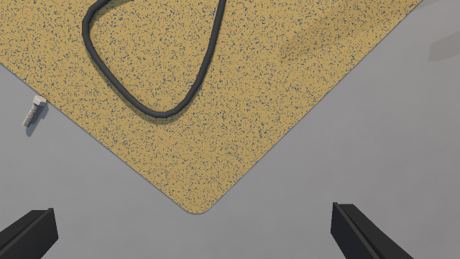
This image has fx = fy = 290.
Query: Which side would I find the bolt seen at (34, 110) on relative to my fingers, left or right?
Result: Left
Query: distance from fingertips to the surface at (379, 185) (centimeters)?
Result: Approximately 20.6 centimeters
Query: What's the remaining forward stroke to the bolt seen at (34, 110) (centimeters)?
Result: Approximately 13.3 centimeters
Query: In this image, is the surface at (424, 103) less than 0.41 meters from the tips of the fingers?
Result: Yes
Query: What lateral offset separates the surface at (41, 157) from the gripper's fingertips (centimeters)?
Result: Left 13.6 centimeters
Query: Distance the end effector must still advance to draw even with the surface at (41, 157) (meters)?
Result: Approximately 0.139 meters
